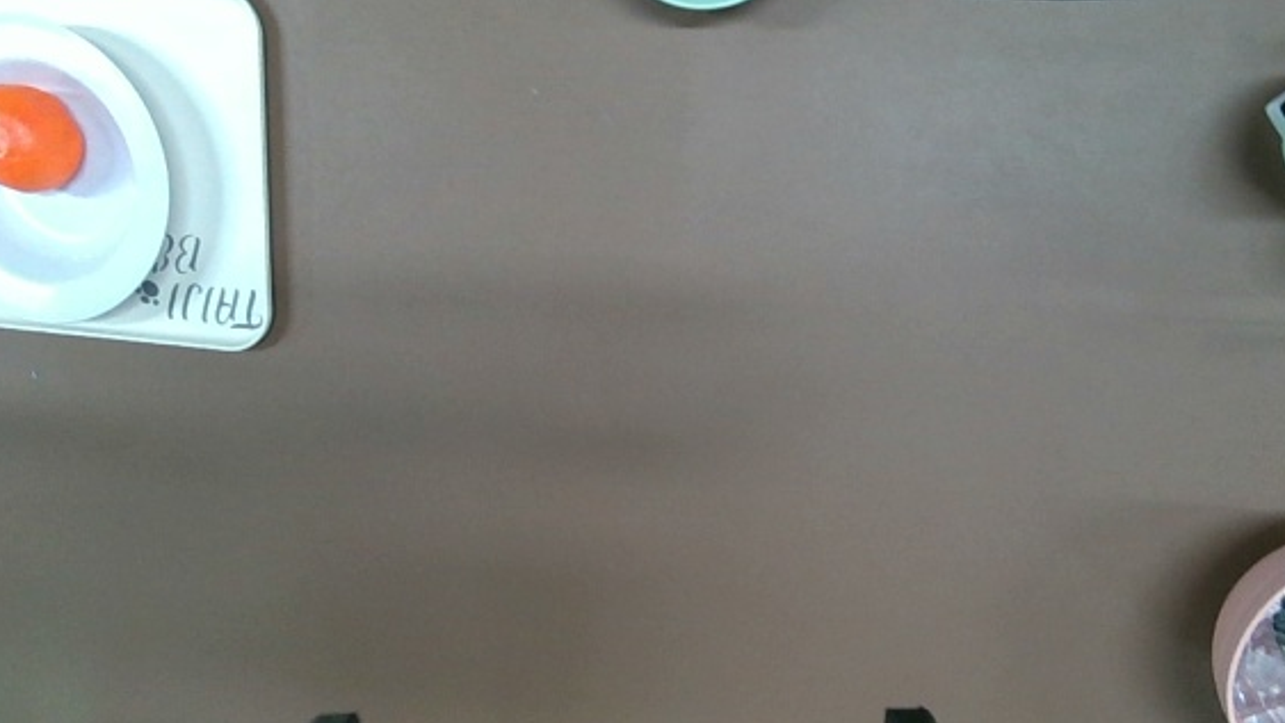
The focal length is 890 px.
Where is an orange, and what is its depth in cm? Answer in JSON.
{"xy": [19, 135], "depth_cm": 61.5}
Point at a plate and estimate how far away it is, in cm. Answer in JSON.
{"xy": [58, 256], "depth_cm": 69.3}
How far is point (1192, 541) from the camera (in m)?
0.63
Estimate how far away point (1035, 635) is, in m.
0.66
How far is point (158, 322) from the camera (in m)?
0.69
